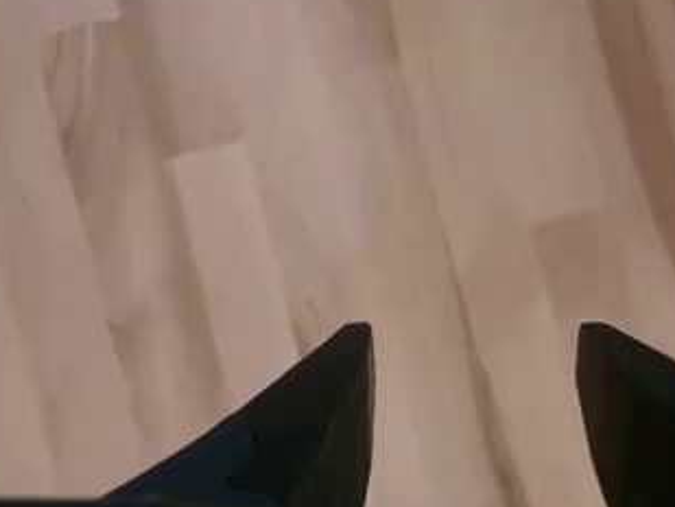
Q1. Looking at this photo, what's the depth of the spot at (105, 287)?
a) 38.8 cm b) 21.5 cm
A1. a) 38.8 cm

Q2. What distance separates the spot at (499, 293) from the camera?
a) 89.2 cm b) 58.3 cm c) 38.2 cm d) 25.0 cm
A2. c) 38.2 cm

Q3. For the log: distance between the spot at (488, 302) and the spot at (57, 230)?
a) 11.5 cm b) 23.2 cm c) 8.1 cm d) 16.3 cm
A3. b) 23.2 cm

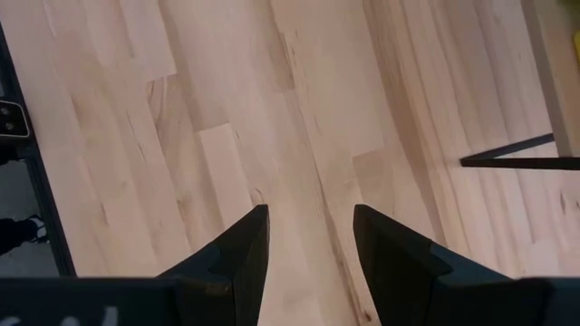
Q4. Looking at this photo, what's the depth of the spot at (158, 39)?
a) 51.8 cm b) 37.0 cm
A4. b) 37.0 cm

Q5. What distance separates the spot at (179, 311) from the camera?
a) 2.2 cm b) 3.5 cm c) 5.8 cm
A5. b) 3.5 cm

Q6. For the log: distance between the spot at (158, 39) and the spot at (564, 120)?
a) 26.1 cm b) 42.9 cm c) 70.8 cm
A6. b) 42.9 cm

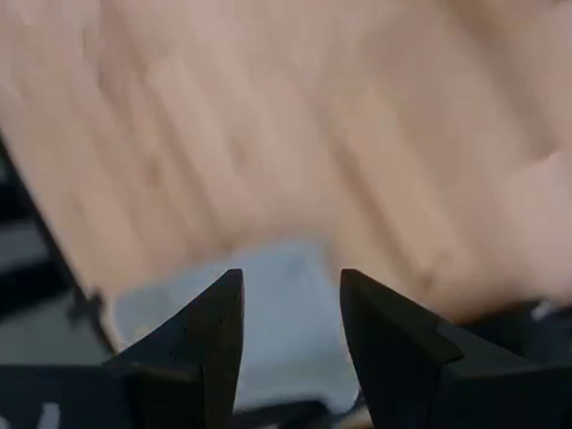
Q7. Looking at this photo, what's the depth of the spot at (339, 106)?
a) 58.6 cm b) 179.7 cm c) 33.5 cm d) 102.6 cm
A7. c) 33.5 cm

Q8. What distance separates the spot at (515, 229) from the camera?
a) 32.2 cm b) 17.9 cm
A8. a) 32.2 cm

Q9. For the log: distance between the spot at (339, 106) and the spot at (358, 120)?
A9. 2.0 cm

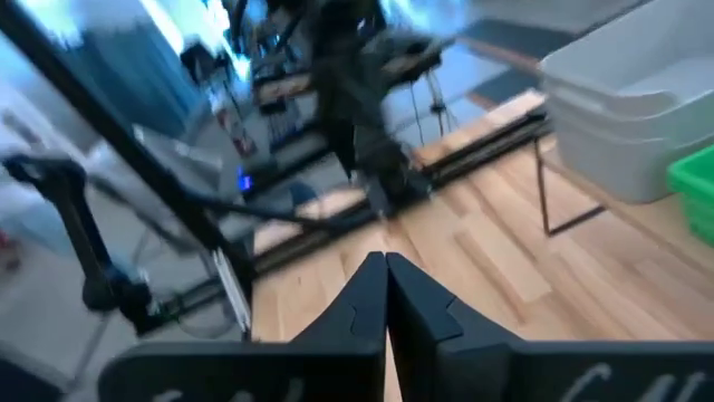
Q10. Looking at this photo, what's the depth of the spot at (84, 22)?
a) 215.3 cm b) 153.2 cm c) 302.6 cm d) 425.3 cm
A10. c) 302.6 cm

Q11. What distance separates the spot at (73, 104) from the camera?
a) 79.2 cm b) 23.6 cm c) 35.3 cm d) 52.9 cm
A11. d) 52.9 cm

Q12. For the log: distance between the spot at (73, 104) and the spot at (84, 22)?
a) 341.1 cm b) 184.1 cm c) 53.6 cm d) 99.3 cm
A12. a) 341.1 cm

